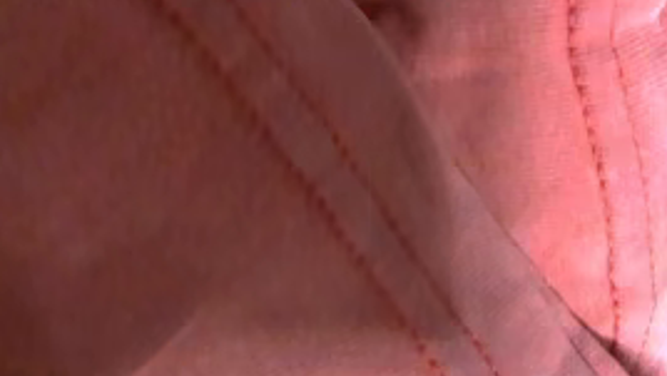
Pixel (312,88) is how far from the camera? Roughly 10.2 centimeters.
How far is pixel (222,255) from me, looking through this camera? Roughly 10.4 centimeters.
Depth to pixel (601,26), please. Roughly 11.0 centimeters.
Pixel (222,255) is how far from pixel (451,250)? Roughly 3.1 centimeters.
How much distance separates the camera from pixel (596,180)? Roughly 11.6 centimeters.
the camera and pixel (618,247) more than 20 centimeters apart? No.
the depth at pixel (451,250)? Roughly 11.0 centimeters.
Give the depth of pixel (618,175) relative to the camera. Roughly 11.7 centimeters.
